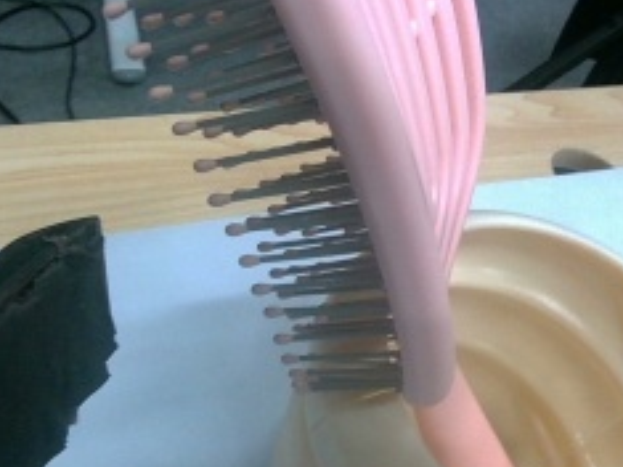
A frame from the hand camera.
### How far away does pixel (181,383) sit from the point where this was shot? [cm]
20.6 cm

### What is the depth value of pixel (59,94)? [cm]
123.5 cm

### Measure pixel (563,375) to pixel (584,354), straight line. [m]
0.010 m

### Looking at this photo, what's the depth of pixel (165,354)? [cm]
21.1 cm

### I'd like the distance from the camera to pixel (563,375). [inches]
6.5 in

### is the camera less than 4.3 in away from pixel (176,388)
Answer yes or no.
no

